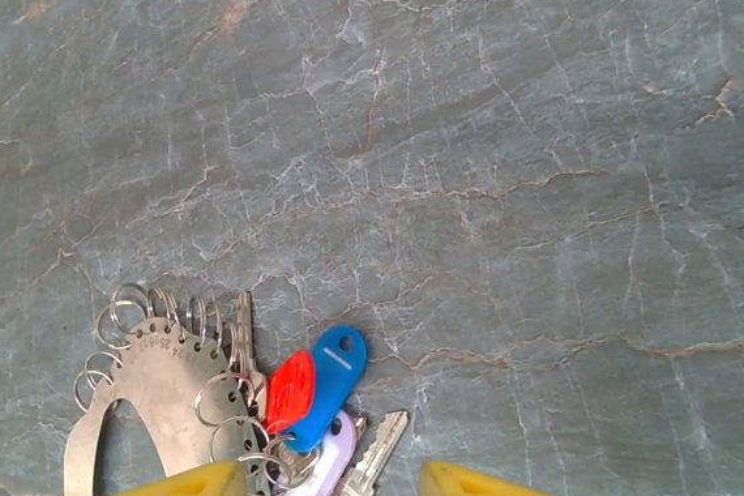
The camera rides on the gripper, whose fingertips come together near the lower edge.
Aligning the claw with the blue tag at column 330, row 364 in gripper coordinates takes 0.1 cm to the left and 2.9 cm down.
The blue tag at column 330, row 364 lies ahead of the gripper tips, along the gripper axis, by 8.2 cm.
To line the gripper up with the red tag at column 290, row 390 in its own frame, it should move 1.5 cm to the left and 3.6 cm down.
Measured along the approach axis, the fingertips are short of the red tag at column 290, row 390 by 7.6 cm.
